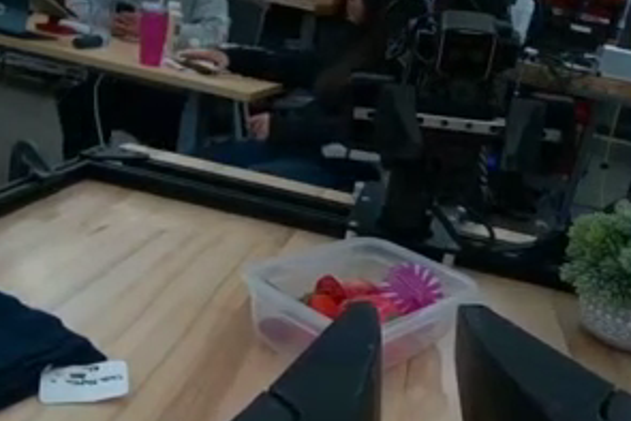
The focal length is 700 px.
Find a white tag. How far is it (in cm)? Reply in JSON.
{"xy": [90, 383], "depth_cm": 42.4}
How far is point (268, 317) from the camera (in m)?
0.51
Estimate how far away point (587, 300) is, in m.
0.63
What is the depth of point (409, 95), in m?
0.57
